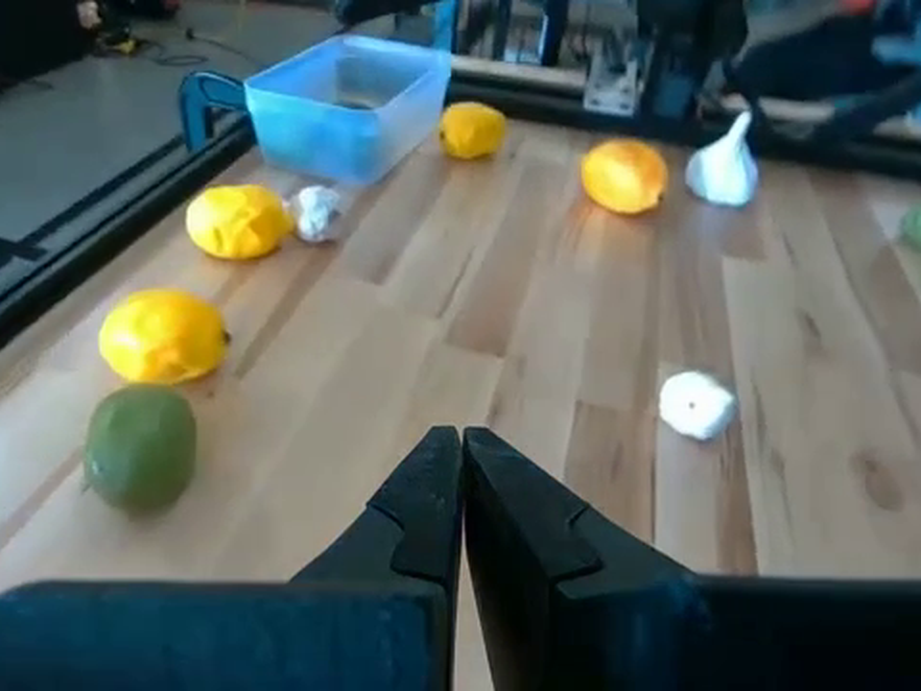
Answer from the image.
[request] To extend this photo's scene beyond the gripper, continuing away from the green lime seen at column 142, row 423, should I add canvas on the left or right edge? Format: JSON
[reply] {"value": "right"}
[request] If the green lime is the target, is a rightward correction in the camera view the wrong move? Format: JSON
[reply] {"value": "yes"}
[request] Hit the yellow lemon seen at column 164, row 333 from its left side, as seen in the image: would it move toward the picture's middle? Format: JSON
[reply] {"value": "yes"}
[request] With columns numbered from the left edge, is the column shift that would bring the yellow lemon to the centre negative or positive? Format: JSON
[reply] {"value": "positive"}
